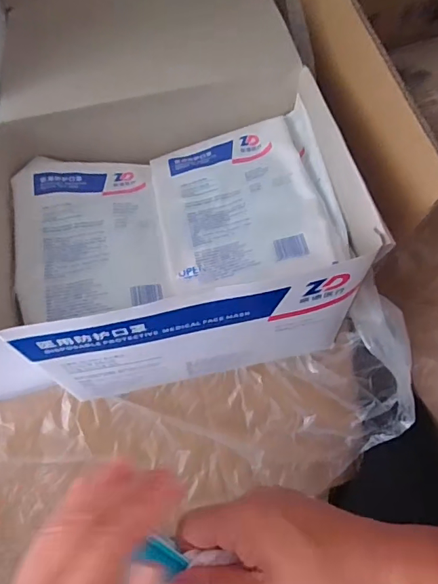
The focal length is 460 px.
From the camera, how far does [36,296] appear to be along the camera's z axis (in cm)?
35.2

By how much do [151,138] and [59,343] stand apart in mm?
214

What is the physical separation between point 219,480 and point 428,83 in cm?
54.5

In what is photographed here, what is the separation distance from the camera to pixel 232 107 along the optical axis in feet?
1.412

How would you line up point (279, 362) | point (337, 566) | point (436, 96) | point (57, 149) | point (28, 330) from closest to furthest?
point (337, 566) < point (28, 330) < point (57, 149) < point (279, 362) < point (436, 96)

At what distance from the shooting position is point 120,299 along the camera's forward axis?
1.162ft

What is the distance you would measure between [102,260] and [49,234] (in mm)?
48

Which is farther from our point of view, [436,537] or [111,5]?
[111,5]

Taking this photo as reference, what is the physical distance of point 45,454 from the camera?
0.454 metres

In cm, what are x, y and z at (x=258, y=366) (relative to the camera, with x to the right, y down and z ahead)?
(4.0, 7.6, 46.9)

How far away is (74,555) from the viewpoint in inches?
7.82

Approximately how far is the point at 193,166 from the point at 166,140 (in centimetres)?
4.1

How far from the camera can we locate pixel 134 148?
0.428 meters

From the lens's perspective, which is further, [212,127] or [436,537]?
[212,127]

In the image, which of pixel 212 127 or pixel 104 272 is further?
pixel 212 127

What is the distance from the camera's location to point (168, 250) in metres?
0.377

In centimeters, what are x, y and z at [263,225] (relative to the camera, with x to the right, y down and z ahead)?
(3.6, -5.3, 37.2)

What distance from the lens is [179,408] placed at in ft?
1.556

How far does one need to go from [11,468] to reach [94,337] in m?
0.226

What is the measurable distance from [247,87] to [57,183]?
0.195 m

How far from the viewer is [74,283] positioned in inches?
14.17

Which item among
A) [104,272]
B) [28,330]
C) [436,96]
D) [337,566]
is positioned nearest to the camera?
[337,566]

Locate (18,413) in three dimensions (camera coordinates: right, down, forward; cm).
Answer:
(-19.5, 11.9, 45.0)
